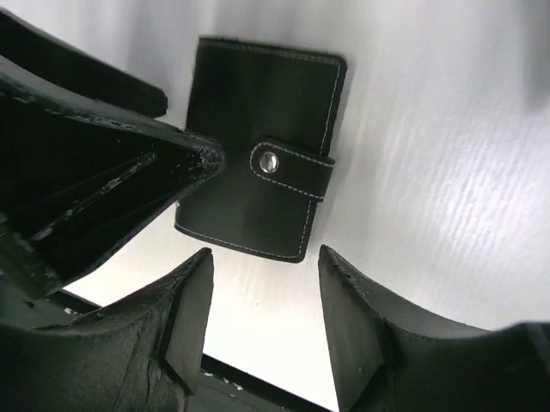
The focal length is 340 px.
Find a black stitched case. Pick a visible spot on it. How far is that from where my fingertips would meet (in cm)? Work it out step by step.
Where the fingertips would meet: pixel (266, 254), depth ≈ 14.9 cm
Black stitched case: pixel (264, 99), depth ≈ 16.0 cm
Ahead = object depth − fingertip depth = 16.0 − 14.9 = 1.1 cm
Right of the fingertips ≈ -0.1 cm
Down from the fingertips ≈ -7.3 cm
Total distance = √(ahead² + right² + down²) = √(1.1² + (-0.1)² + (-7.3)²) = 7.4 cm
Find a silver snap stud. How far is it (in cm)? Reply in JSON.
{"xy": [268, 160], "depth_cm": 16.4}
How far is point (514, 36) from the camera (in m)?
0.137
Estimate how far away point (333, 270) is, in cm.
12.2
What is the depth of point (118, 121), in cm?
10.6
